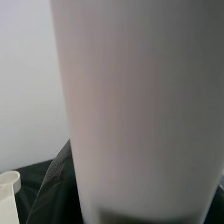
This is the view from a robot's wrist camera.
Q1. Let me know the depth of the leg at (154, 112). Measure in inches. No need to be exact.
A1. 2 inches

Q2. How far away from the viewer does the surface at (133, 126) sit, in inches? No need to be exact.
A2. 2 inches

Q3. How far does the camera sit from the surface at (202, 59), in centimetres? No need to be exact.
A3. 4 centimetres

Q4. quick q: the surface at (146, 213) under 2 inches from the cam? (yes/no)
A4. no

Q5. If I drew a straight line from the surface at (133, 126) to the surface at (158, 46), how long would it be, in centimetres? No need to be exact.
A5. 2 centimetres

